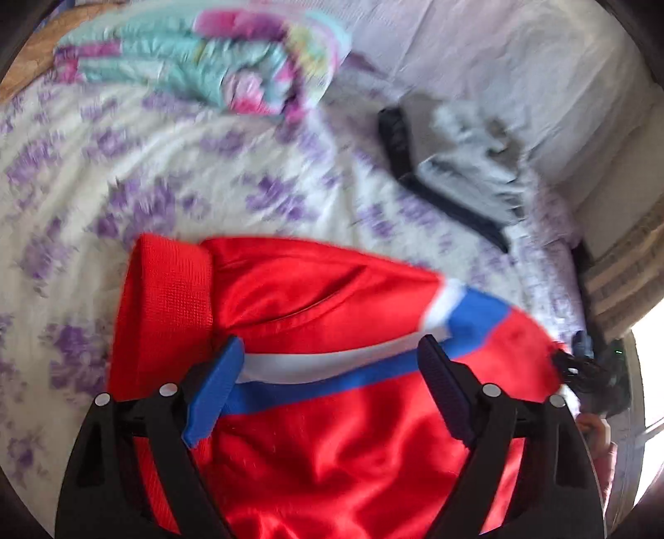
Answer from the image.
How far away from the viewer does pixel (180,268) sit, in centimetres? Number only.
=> 10.7
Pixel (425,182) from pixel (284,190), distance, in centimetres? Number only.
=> 19.7
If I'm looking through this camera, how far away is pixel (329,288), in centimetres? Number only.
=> 15.1
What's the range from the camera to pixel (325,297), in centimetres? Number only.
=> 14.8
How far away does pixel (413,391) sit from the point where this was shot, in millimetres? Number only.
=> 140
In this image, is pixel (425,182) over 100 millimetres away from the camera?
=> yep
